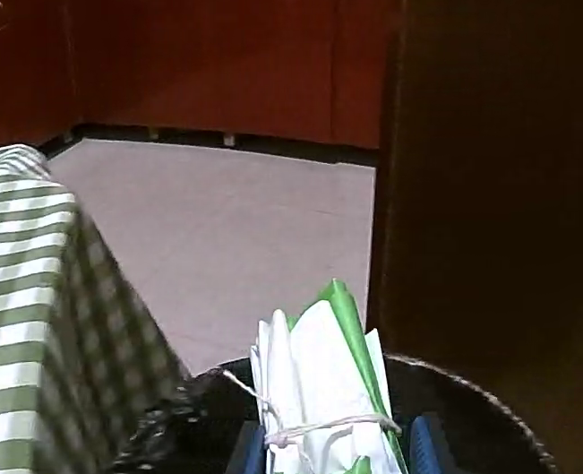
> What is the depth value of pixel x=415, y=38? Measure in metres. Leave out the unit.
0.470
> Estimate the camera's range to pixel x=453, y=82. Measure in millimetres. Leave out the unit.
476
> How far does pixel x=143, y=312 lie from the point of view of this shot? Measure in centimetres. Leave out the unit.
42.8
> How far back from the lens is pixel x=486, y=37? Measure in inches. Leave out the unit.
17.4
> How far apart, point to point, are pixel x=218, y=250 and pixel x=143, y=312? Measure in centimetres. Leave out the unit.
96.8
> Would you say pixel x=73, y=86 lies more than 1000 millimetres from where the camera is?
Yes
